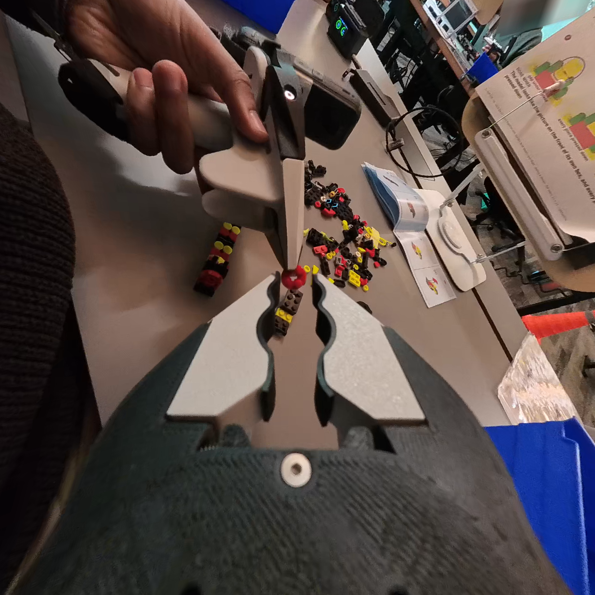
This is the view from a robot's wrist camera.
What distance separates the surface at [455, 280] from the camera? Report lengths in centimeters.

45.7cm

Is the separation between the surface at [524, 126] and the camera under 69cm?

Yes

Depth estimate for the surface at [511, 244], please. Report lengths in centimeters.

309.1cm

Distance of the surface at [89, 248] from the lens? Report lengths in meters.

0.174m

